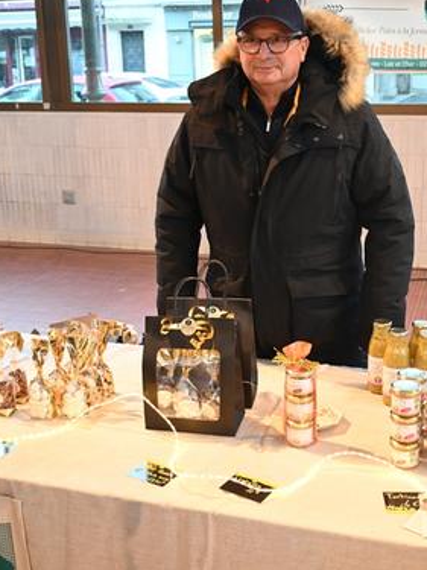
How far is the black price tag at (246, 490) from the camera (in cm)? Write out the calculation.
Edge pixels: (225, 480), (270, 495)
Actual size ≈ 8.9 cm
Size in pixels = √((270 - 225)² + (495 - 480)²) = 47 px
Focal length ≈ 740 px
Depth = focal length · actual size / size in pixels = 740 · 8.9 / 47 = 140.1 cm
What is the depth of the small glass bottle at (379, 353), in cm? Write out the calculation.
Edge pixels: (383, 321), (373, 392)
Actual size ≈ 16.7 cm
Size in pixels = √((383 - 373)² + (392 - 321)²) = 72 px
Depth = focal length · actual size / size in pixels = 740 · 16.7 / 72 = 171.6 cm
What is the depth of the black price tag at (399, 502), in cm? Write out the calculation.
Edge pixels: (383, 501), (420, 501)
Actual size ≈ 6.7 cm
Size in pixels = 420 - 383 = 37 px
Depth = focal length · actual size / size in pixels = 740 · 6.7 / 37 = 134.0 cm
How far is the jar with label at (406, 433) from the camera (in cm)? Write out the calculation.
Edge pixels: (406, 417), (406, 447)
Actual size ≈ 5.7 cm
Size in pixels = 447 - 417 = 30 px
Depth = focal length · actual size / size in pixels = 740 · 5.7 / 30 = 140.6 cm
